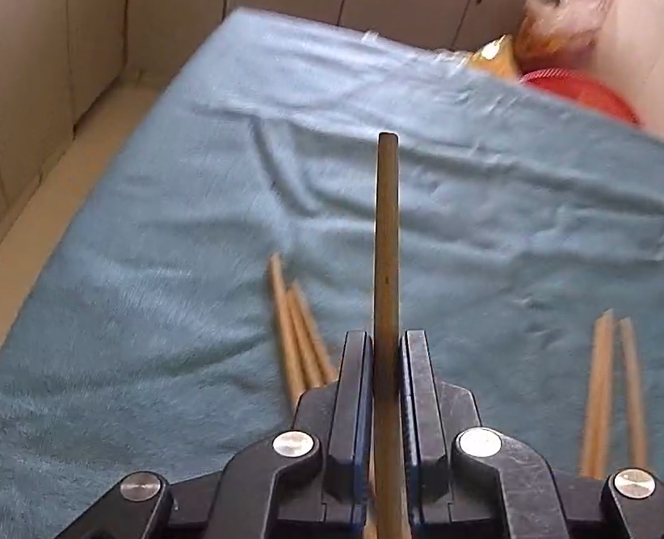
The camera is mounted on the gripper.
1. The surface at <634, 504> or the surface at <136, 228>, which one's closer? Tell me briefly.
The surface at <634, 504> is closer to the camera.
2. If you stretched a string from the blue towel at <195, 261> straight to the single chopstick at <388, 244>, how long would it be? Tell me briefly.
Looks like 17.6 centimeters.
3. Can you tell how far the single chopstick at <388, 244> is from the camera? Tell me briefly.
I'd estimate 14.3 centimeters.
4. camera to the surface at <28, 465> longer than camera to the surface at <25, 237>? Answer yes or no.
No
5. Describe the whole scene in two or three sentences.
A black two-fingered gripper grasps a wooden stick that looks like a chopstick, pointing away from the camera. Below it is a wrinkled blue cloth, with groups of similar sticks to the left and right. In the background are pale panels, a red rounded object and some shiny plastic packaging.
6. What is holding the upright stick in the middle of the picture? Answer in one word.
Gripper
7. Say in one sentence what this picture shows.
A dark robotic gripper holds a thin wooden stick above a blue cloth, with more wooden sticks on either side.
